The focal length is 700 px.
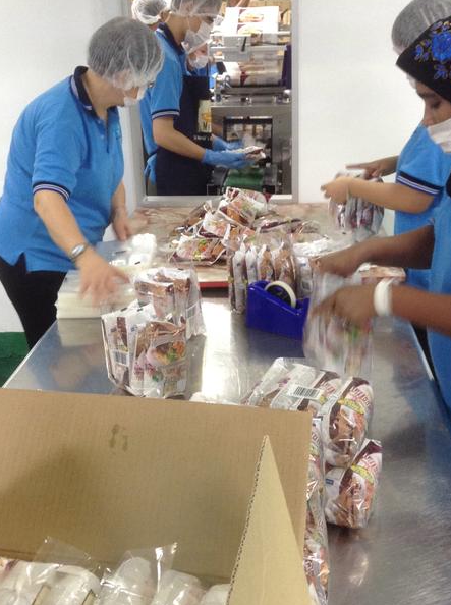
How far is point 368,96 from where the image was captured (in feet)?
10.7

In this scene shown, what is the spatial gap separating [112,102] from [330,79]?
4.48ft

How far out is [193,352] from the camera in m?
1.82

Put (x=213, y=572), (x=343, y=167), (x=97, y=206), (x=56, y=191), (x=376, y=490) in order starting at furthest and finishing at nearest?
(x=343, y=167) → (x=97, y=206) → (x=56, y=191) → (x=376, y=490) → (x=213, y=572)

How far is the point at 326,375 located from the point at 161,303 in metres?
0.55

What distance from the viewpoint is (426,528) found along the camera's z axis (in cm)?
116

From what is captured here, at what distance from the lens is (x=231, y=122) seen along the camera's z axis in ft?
11.7

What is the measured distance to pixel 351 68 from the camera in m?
3.22

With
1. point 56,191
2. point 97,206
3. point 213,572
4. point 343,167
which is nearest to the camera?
point 213,572

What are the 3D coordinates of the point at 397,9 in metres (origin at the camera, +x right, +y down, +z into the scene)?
(0.77, -1.30, 3.09)

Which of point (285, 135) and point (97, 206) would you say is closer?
point (97, 206)

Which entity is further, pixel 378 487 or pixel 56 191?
pixel 56 191

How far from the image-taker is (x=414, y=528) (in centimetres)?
116

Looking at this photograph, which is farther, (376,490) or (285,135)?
(285,135)

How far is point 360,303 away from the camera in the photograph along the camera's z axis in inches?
54.0

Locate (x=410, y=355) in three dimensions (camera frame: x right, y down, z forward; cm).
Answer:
(46, 13, 176)

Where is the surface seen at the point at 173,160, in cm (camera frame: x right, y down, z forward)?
(-26, -72, 352)

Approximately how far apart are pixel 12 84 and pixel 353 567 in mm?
2847

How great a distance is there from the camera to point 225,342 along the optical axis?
73.6 inches

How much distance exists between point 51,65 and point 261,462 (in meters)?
2.93

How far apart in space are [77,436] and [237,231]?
5.07ft

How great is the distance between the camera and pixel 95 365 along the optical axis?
177 cm

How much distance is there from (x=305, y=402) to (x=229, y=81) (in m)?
2.56
